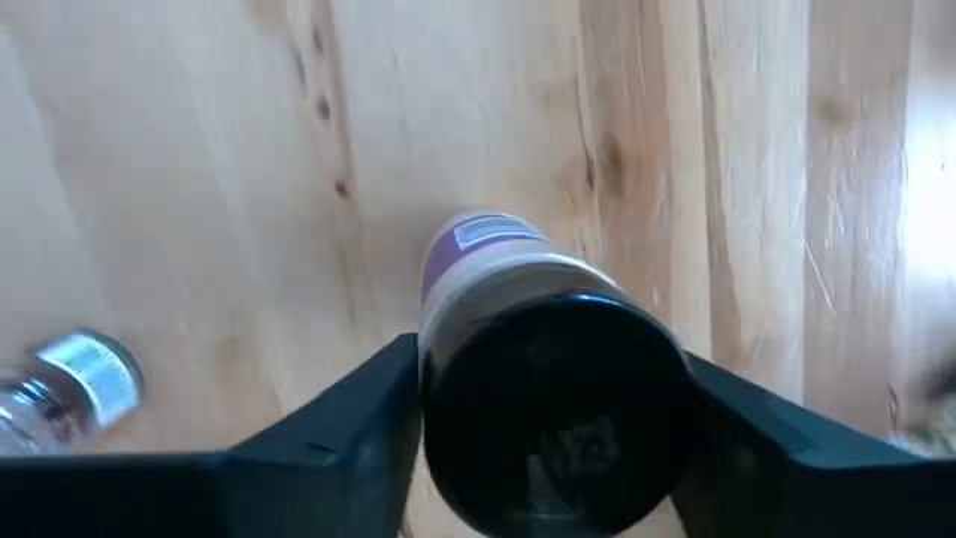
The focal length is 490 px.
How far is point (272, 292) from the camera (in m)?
0.172
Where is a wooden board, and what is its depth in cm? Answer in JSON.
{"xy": [250, 141], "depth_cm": 16.0}
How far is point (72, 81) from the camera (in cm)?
14.8
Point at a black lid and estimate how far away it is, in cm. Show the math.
Location: (562, 423)
Opposite edges: (424, 414), (695, 414)
Span in pixels = 695 − 424 = 271 px
Physical span ≈ 4.4 cm
Depth = focal length × physical span ÷ span in pixels = 490 × 4.4 ÷ 271 = 8.0 cm
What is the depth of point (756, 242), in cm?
19.7
